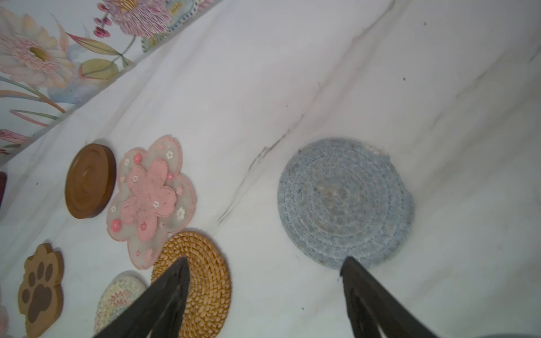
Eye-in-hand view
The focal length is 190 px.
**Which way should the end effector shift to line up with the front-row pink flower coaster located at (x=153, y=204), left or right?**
left

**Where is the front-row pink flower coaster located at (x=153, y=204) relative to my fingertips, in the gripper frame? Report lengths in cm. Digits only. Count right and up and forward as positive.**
-14.0, -7.2, 13.4

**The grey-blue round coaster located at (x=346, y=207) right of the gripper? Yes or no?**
Yes.

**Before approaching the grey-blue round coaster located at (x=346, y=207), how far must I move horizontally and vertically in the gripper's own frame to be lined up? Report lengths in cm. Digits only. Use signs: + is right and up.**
7.4, -2.1

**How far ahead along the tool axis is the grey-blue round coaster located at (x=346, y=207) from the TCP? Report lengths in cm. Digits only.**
6.7

